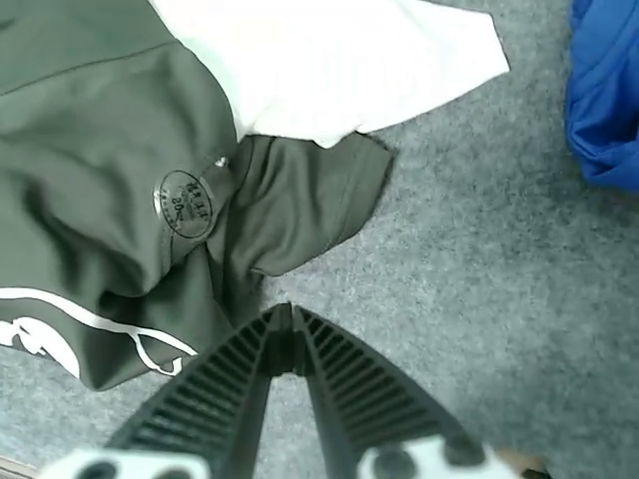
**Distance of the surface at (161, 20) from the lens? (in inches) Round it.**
9 inches.

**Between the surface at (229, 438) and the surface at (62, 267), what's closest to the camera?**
The surface at (229, 438).

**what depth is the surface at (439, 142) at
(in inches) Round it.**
9 inches.

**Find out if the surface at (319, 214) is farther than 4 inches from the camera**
Yes.

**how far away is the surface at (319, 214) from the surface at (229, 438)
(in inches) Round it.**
6 inches.

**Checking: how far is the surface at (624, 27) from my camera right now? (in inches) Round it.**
9 inches.

